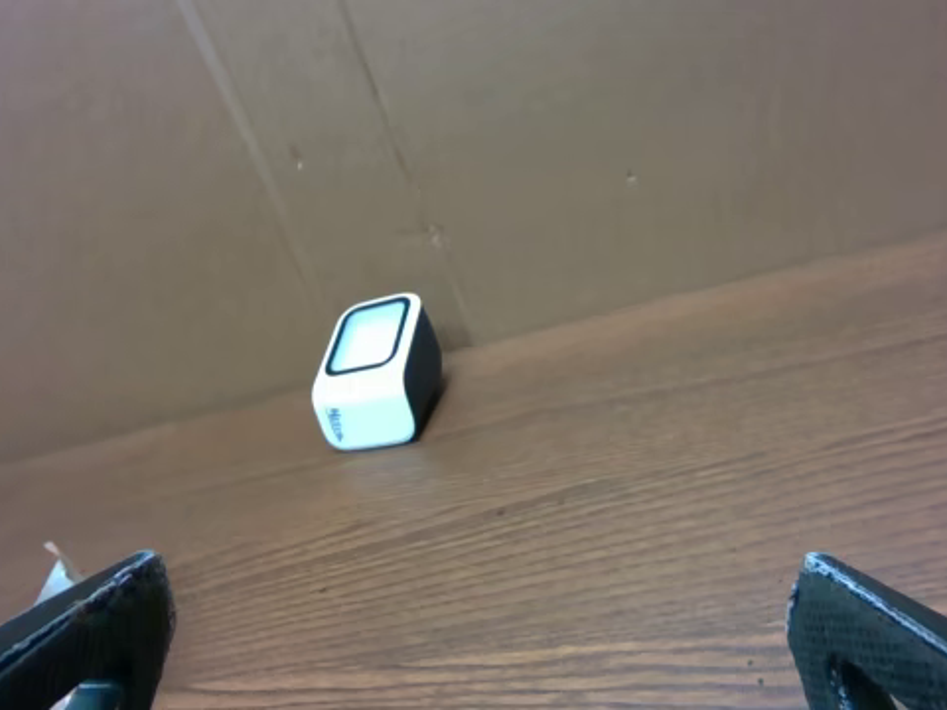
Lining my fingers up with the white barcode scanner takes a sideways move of 0.084m left.
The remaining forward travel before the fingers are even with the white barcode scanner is 0.384m.
